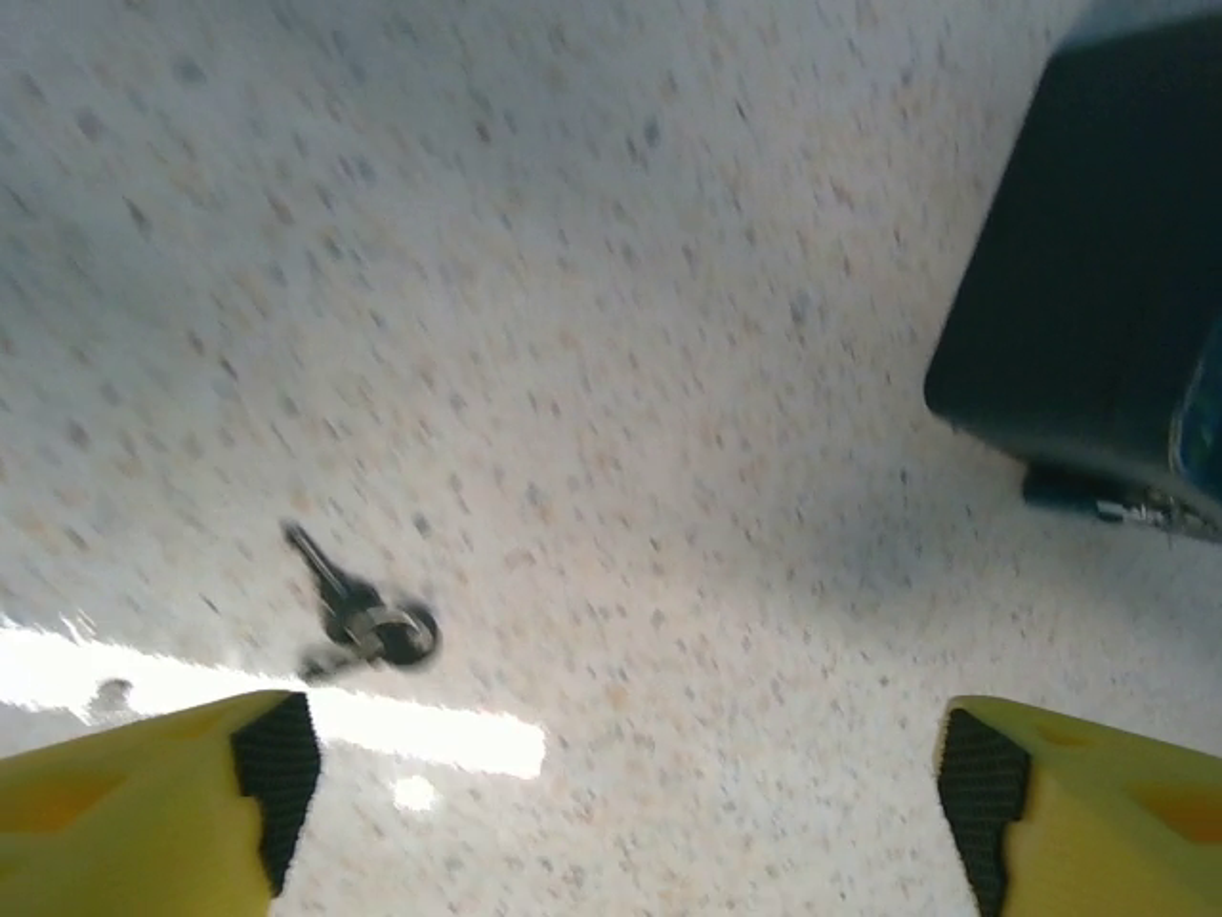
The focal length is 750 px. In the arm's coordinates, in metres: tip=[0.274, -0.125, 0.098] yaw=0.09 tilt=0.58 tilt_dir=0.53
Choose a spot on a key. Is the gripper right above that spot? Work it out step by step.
Key: pixel (354, 608)
Going straight down, the gripper lands at: (424, 529)
Offset right in the picture ≈ -0.017 m
Offset up in the picture ≈ -0.014 m
Picture right, in the arm's axes = (cos(yaw), sin(yaw)) = (cos(0.09), sin(0.09)) = (0.996, 0.090)
Picture up, in the arm's axes = (-sin(yaw), cos(yaw)) = (-0.090, 0.996)
Move = offset right · picture right + offset up · picture up = -0.017 · (0.996, 0.090) + (-0.014) · (-0.090, 0.996) = (-0.016, -0.015) m
Target = tip + move = (0.274, -0.125) + (-0.016, -0.015) = (0.258, -0.140) m
Distance to move = √((-0.016)² + (-0.015)²) = 0.022 m
Lined up (within 0.02 m)? 0.022 ≥ 0.02, so no
